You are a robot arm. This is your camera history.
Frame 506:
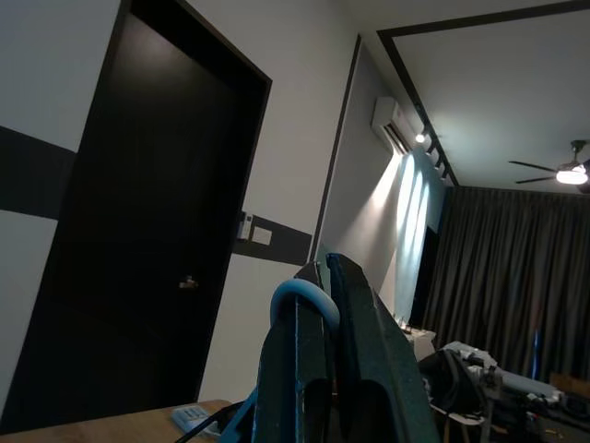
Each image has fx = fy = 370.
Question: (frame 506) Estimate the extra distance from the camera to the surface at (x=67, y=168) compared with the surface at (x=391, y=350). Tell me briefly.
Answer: The extra depth of the surface at (x=67, y=168) over the surface at (x=391, y=350) is 0.985 m.

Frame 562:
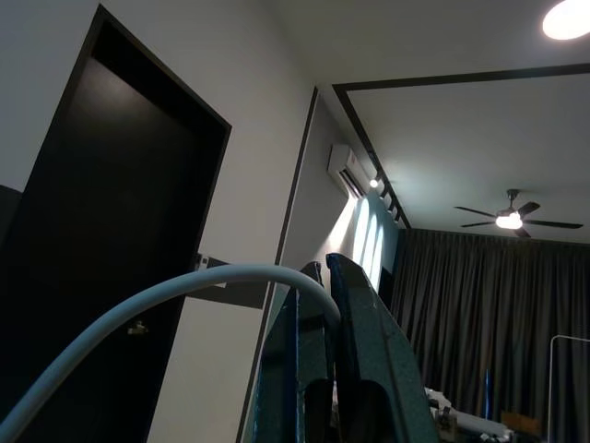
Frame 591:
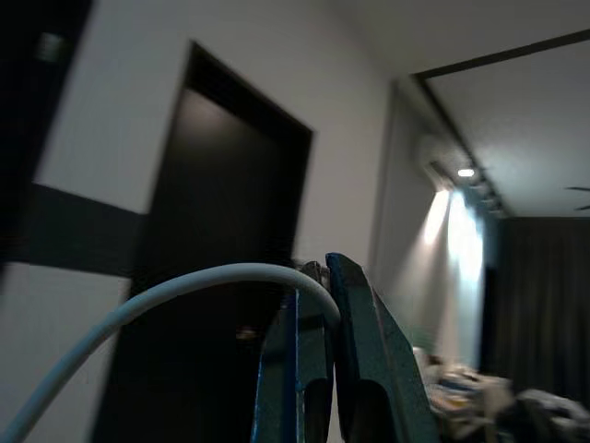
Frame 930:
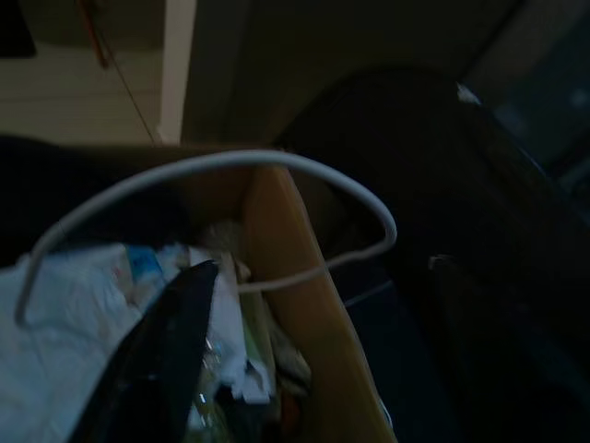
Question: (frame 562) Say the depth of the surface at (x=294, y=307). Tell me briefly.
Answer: Looking through the camera, the surface at (x=294, y=307) is about 0.078 m away.

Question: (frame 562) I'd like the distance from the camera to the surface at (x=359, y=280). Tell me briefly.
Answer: The surface at (x=359, y=280) is at a depth of 0.088 m.

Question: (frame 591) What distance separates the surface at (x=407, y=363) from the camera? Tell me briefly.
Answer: Relative to the camera, the surface at (x=407, y=363) sits at a depth of 0.067 m.

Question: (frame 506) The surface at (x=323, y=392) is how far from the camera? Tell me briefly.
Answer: The distance between the lens and the surface at (x=323, y=392) is 0.064 m.

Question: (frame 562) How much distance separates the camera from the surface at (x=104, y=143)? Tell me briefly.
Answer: The distance from the camera to the surface at (x=104, y=143) is 1.202 m.

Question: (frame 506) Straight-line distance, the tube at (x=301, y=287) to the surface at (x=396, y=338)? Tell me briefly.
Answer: Taking depth into account, the tube at (x=301, y=287) and the surface at (x=396, y=338) are 0.022 m apart.

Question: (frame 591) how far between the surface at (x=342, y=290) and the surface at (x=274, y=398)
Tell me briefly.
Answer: The surface at (x=342, y=290) and the surface at (x=274, y=398) sit about 0.027 m from each other.

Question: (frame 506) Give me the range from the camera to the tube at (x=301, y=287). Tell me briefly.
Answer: In camera coordinates, the tube at (x=301, y=287) has a depth of 0.080 m.

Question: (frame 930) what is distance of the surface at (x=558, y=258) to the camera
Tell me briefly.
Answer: The depth of the surface at (x=558, y=258) is 0.306 m.

